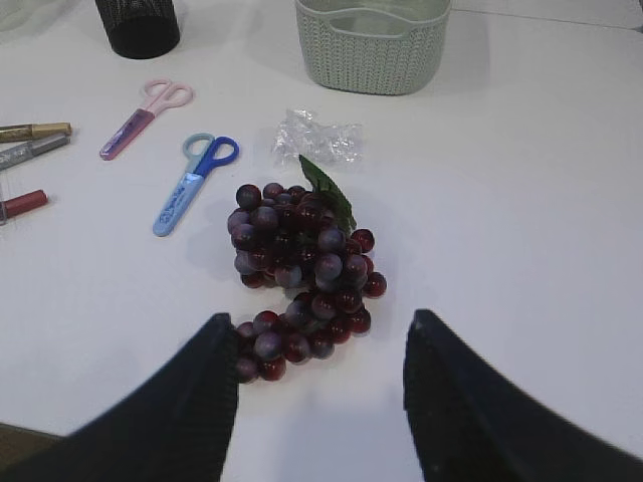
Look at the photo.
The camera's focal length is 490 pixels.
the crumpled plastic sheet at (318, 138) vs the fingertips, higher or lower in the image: Higher
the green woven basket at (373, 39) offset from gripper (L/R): 58mm right
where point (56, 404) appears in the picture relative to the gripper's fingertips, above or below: Below
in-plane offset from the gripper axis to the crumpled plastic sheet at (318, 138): 7mm right, then 54mm down
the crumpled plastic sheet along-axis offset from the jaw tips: 380mm
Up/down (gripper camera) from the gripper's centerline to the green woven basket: Up
